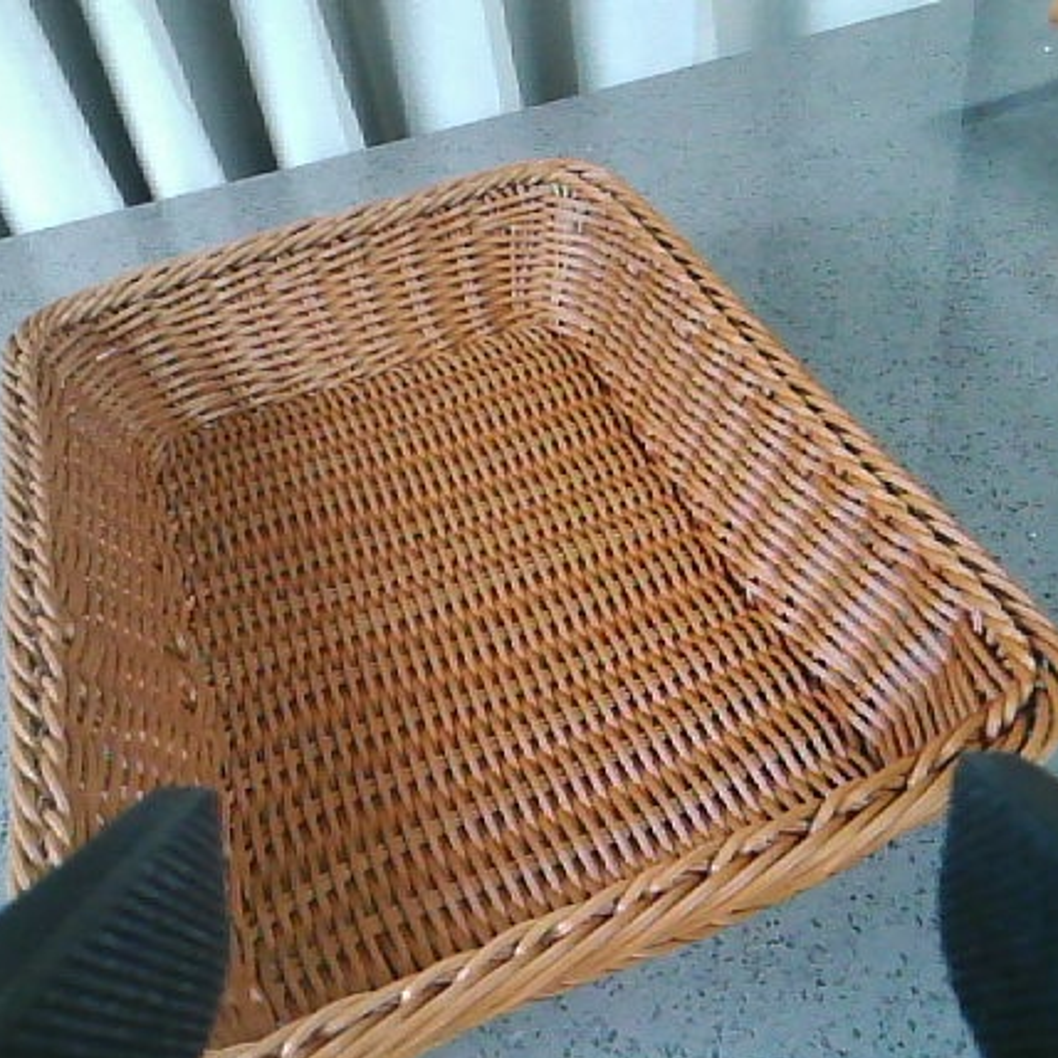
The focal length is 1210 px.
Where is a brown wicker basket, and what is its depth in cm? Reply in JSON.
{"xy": [433, 530], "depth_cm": 42.3}
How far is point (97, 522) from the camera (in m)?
0.394
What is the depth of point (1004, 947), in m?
0.095
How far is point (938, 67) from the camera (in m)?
0.678
